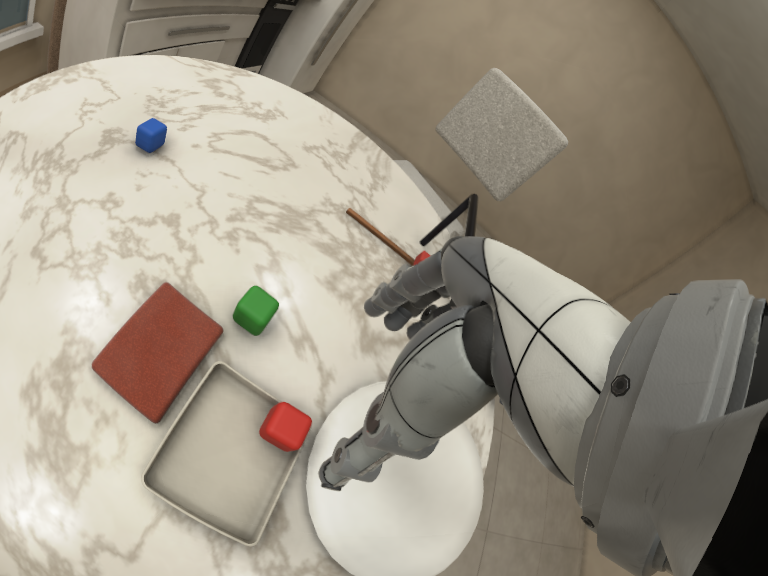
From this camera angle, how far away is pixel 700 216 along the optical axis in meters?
1.955

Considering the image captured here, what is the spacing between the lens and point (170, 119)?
0.407 metres

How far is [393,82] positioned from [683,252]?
333.1cm

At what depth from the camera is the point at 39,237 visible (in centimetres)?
20.7

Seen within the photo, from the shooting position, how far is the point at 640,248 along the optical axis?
8.014ft

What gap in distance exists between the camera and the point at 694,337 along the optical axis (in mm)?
31

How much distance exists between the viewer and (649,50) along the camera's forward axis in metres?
1.345

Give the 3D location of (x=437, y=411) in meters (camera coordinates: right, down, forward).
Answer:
(0.016, 0.037, 0.088)

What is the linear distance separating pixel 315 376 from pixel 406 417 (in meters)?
0.287

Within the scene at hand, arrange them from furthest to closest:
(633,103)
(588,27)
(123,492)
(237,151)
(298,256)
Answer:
(633,103), (588,27), (237,151), (298,256), (123,492)

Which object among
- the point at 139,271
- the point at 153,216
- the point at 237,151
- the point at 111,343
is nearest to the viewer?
the point at 111,343

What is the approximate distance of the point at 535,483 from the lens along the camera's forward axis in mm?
1580

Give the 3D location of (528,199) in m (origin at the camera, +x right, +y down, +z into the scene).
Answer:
(1.307, -0.800, 2.591)

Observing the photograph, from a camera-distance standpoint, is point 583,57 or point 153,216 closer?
point 153,216

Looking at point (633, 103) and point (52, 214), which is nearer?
point (52, 214)

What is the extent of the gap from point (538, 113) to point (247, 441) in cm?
135.1

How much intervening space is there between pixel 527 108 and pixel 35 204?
143.6 centimetres

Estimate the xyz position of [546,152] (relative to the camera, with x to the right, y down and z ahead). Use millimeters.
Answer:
(640, -534, 1059)

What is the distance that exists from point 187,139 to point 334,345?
41.0 centimetres

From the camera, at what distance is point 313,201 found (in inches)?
20.26

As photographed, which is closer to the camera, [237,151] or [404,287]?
[404,287]

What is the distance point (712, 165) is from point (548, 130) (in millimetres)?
2508

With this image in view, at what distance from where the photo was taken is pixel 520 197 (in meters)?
2.606
